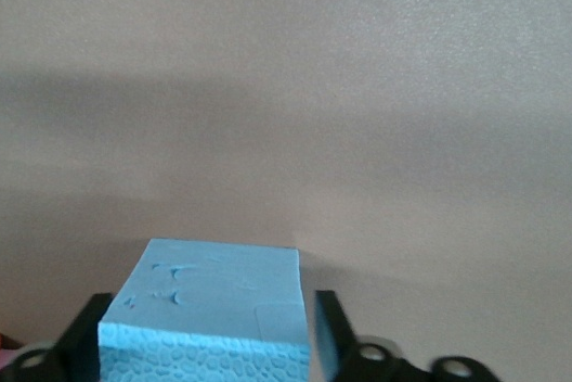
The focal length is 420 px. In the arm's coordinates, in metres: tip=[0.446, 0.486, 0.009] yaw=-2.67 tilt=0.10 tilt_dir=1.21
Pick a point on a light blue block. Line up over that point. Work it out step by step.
Light blue block: pixel (202, 323)
Going straight down, the gripper lands at: (214, 305)
Gap right in the image ≈ 0.003 m
Gap up in the image ≈ 0.022 m, after correcting for the viewing angle (in raw pixels, the point is below the landing spot)
Image right, in the arm's axes = (cos(yaw), sin(yaw)) = (cos(-2.67), sin(-2.67)) = (-0.891, -0.454)
Image up, in the arm's axes = (-sin(yaw), cos(yaw)) = (0.454, -0.891)
Move = gap right · image right + gap up · image up = 0.003 · (-0.891, -0.454) + 0.022 · (0.454, -0.891) = (0.007, -0.021) m
New position = tip + move = (0.446, 0.486) + (0.007, -0.021) = (0.453, 0.465) m
Distance to move = √(0.007² + (-0.021)²) = 0.022 m
Lined up to begin with (within 0.02 m)? 0.022 ≥ 0.02, so no
